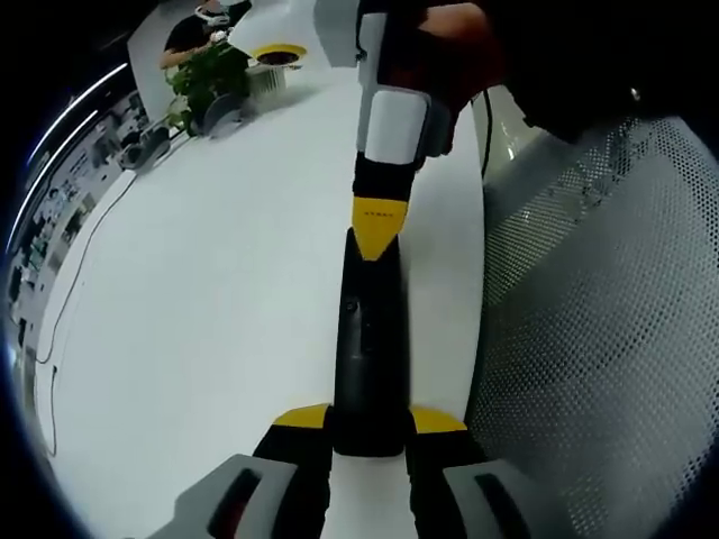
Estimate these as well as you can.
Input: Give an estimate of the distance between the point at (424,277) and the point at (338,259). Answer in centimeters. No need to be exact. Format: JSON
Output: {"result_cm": 6}
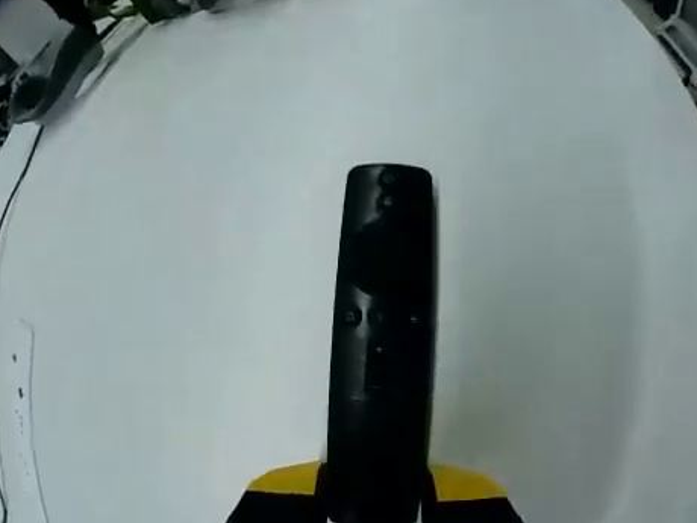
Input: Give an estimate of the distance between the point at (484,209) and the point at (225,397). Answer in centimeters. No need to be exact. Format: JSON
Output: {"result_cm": 15}
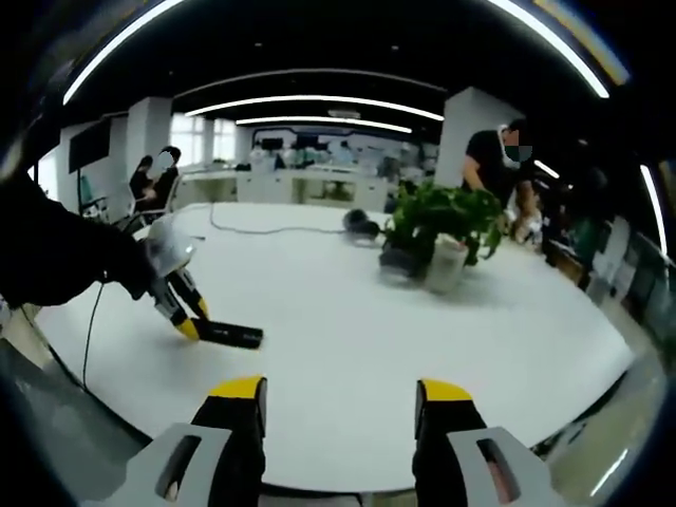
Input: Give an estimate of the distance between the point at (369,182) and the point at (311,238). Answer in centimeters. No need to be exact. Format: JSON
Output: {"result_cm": 218}
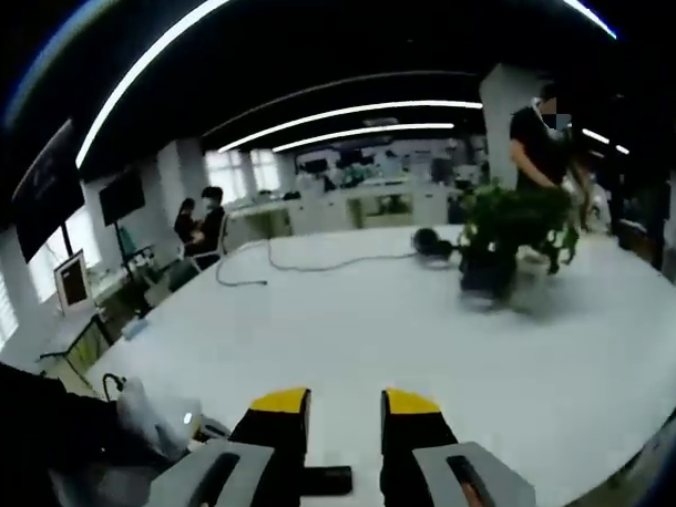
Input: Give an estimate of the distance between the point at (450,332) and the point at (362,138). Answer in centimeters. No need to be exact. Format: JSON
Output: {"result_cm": 458}
